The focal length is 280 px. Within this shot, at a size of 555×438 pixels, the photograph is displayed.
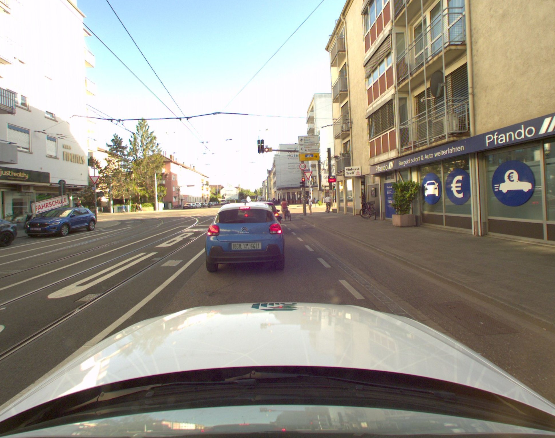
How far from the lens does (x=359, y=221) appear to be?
14.6 m

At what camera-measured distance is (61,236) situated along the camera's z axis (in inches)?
590

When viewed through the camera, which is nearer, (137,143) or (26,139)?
(26,139)

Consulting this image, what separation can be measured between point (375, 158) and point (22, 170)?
2121 cm

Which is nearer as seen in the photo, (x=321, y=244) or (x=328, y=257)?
(x=328, y=257)

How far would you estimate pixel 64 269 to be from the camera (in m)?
6.60

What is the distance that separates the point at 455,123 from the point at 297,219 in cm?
1339

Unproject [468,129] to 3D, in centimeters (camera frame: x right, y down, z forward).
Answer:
(583, -272, 842)

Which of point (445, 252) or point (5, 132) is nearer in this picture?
point (445, 252)

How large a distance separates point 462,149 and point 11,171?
2306 cm

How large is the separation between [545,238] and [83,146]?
28868 millimetres

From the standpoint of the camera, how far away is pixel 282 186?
73.7m

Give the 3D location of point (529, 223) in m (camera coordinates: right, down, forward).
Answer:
(6.20, 0.09, 7.00)

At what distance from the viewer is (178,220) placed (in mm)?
22989

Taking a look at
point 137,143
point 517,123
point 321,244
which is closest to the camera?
point 517,123

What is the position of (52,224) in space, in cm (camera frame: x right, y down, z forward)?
(-1191, 26, 1443)

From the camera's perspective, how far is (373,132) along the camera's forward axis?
1400 centimetres

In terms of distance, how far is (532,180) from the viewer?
682 centimetres

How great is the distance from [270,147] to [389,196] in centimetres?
1197

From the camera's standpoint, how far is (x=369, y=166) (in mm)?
16189

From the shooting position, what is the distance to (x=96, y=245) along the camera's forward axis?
10455 mm

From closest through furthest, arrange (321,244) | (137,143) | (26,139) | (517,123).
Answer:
(517,123) → (321,244) → (26,139) → (137,143)

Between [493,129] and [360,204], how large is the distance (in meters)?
11.3
